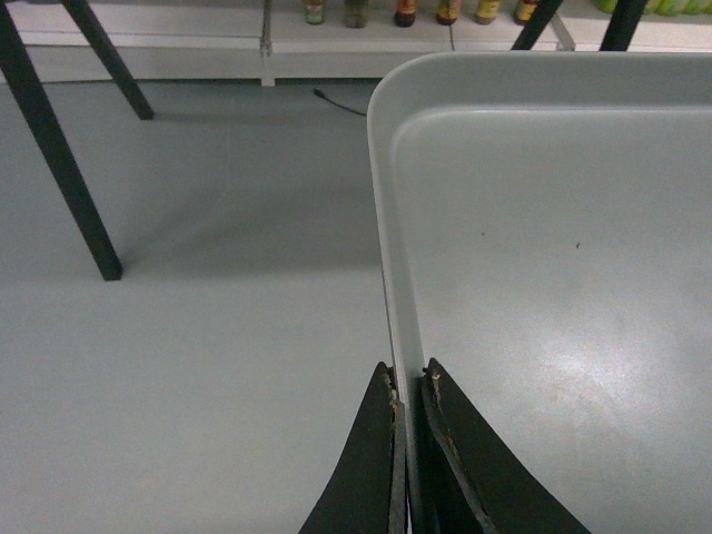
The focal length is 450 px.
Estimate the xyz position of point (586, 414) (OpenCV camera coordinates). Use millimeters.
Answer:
(52, 32, 103)

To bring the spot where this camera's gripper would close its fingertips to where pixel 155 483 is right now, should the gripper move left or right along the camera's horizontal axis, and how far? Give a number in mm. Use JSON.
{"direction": "left", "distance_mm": 394}

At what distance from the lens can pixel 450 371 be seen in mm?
113

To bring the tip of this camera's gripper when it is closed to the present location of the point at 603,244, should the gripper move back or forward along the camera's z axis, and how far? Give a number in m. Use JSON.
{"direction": "forward", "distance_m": 0.029}

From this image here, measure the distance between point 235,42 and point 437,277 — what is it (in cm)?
139.1

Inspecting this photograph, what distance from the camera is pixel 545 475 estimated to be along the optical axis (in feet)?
0.299

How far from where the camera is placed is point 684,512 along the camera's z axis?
0.311 ft

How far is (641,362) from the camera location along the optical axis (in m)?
0.111

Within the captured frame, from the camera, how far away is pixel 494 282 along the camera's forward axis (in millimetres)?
120

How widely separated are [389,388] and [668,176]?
0.119 metres

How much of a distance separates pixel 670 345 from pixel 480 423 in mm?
73

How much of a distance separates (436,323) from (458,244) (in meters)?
0.028

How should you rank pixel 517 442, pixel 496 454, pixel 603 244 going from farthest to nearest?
pixel 603 244, pixel 517 442, pixel 496 454

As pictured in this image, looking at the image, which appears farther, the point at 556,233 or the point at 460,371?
the point at 556,233

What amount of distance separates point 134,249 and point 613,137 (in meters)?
1.125

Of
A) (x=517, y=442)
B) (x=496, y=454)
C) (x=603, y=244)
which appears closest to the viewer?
(x=496, y=454)

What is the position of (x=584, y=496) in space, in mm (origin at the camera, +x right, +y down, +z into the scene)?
(47, 47, 94)

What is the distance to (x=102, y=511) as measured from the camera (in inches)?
31.62

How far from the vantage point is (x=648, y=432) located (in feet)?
0.336

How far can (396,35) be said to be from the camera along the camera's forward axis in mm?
1332

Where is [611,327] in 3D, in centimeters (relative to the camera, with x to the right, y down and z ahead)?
(6.5, 1.4, 11.6)

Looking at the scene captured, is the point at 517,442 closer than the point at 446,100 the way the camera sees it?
Yes

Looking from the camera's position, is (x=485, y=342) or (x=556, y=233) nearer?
(x=485, y=342)

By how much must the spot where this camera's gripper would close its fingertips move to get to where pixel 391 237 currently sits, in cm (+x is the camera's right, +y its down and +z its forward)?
(-0.2, -3.2, 1.1)

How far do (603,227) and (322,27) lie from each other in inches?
55.74

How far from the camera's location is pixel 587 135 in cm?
14.0

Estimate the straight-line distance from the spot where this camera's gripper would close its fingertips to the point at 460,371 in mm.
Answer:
17
